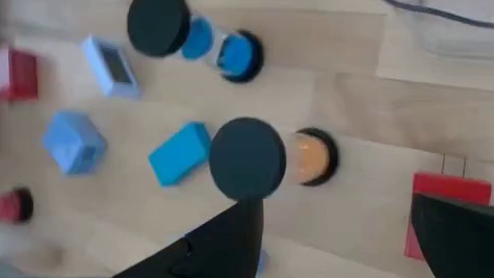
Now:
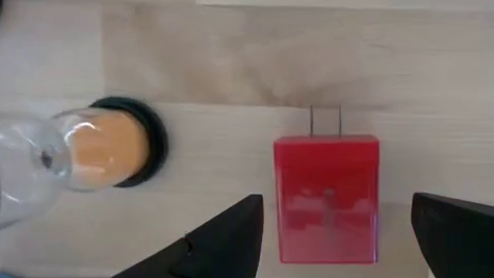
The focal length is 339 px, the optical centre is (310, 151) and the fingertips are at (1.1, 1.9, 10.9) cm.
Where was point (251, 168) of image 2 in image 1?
[393, 188]
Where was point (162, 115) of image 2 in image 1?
[340, 143]
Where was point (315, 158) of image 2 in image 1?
[443, 188]
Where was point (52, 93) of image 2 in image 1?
[276, 120]
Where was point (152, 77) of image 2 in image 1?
[339, 119]
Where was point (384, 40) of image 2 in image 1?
out of view
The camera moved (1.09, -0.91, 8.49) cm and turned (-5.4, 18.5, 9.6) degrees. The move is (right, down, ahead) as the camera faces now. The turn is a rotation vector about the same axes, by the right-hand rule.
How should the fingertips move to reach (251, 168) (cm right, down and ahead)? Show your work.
Match in image 1: (393, 188)
Lens distortion: small
With the camera's turn undone = (393, 188) rotated by (5.4, -18.5, -9.6) degrees = (284, 150)
Shift in x = 284 - 251 = 33 px
Pixels from centre = 284 - 310 = -26 px
Depth = (focal length · move right - pixels from centre · move ahead) / shift = (339 · 1.09 - (-26) · 8.49) / 33 = (369.51 - (-220.74)) / 33 = 590.25 / 33 = 17.9 cm
Right of the camera = (x - centre x) · depth / focal length = (251 - 310) · 17.9 / 339 = -3.1 cm
Down from the camera = (y - centre y) · depth / focal length = (168 - 151) · 17.9 / 339 = 0.9 cm
From the fingertips = (right, down, depth) - fingertips = (-3.1, 0.9, 17.9) - (1.1, 1.9, 10.9) = (-4.2, -1.0, 7.0) cm
Between the fingers? no
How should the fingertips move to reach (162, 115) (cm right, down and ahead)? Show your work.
Match in image 1: (340, 143)
Lens distortion: small
With the camera's turn undone = (340, 143) rotated by (5.4, -18.5, -9.6) degrees = (225, 114)
Shift in x = 225 - 162 = 63 px
Pixels from centre = 225 - 310 = -85 px
Depth = (focal length · move right - pixels from centre · move ahead) / shift = (339 · 1.09 - (-85) · 8.49) / 63 = (369.51 - (-721.65)) / 63 = 1091.16 / 63 = 17.3 cm
Right of the camera = (x - centre x) · depth / focal length = (162 - 310) · 17.3 / 339 = -7.6 cm
Down from the camera = (y - centre y) · depth / focal length = (115 - 151) · 17.3 / 339 = -1.8 cm
From the fingertips = (right, down, depth) - fingertips = (-7.6, -1.8, 17.3) - (1.1, 1.9, 10.9) = (-8.7, -3.7, 6.4) cm
Between the fingers? no
